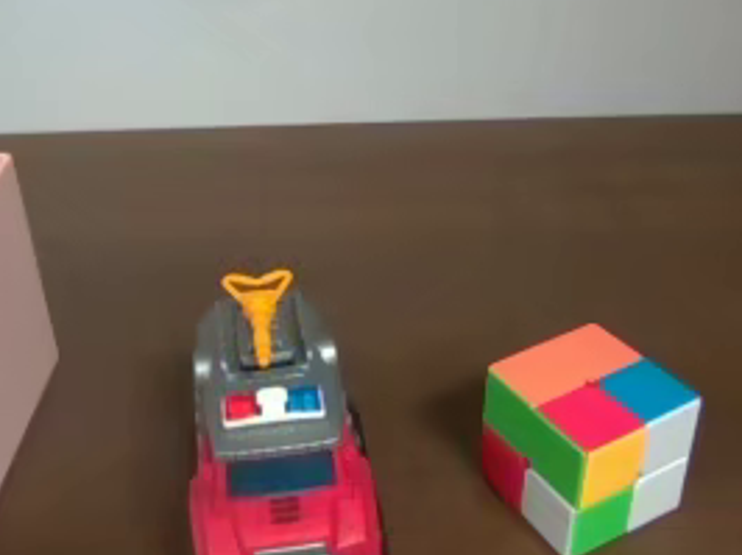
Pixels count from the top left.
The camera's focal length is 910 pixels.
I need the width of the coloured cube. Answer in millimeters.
Probably around 73 millimetres.
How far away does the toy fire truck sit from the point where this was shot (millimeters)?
Looks like 262 millimetres.
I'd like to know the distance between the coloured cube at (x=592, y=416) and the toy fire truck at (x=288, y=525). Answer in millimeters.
Roughly 102 millimetres in a straight line.
